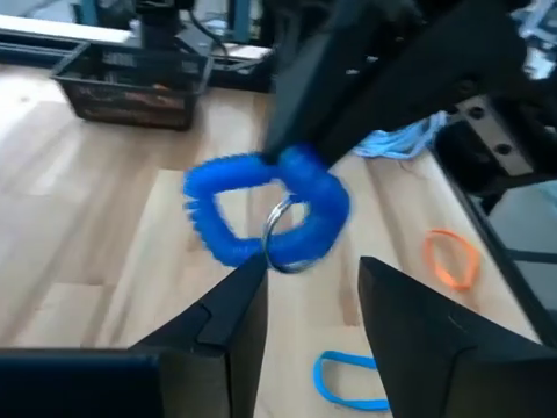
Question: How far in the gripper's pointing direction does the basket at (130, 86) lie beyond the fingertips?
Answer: About 12.4 inches.

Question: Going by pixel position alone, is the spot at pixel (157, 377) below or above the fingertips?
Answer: Below.

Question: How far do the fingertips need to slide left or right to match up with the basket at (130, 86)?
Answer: Left 6.6 inches.

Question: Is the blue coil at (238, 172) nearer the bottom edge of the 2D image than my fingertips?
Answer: No.

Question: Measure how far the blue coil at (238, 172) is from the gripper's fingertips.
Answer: About 1.5 inches.

